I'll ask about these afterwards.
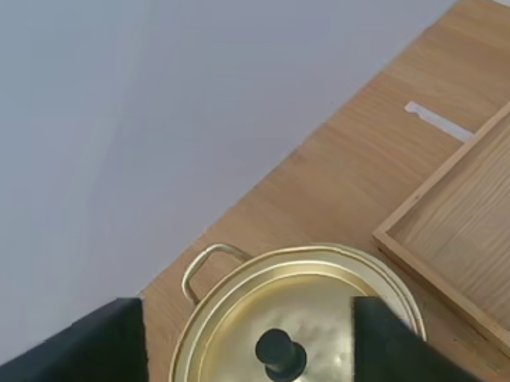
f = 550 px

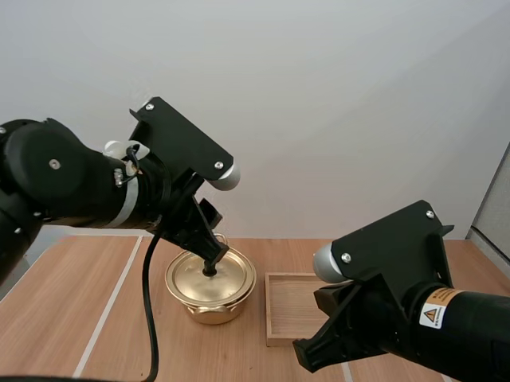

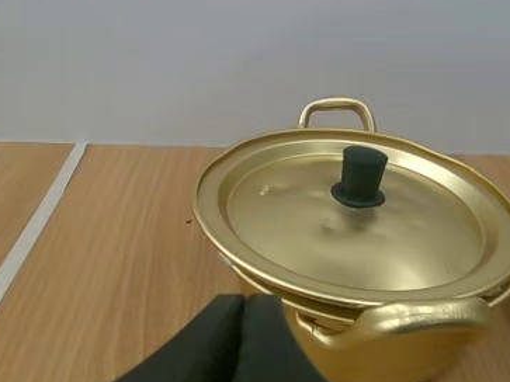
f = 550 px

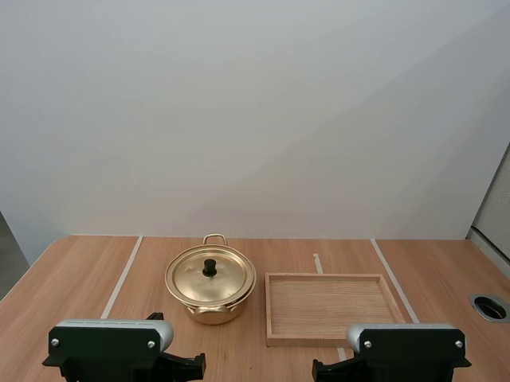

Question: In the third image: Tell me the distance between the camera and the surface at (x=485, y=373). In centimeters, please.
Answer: 27.9

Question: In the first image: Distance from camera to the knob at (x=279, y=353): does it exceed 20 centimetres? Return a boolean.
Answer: true

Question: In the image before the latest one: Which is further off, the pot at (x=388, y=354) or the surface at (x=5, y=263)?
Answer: surface at (x=5, y=263)

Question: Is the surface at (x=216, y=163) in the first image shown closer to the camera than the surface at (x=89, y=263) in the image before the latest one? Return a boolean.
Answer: false

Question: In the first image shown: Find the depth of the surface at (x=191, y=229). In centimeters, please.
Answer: 52.8

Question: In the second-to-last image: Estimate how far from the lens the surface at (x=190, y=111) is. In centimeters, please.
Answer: 47.7

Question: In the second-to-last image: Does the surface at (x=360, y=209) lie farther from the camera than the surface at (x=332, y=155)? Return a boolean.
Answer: false

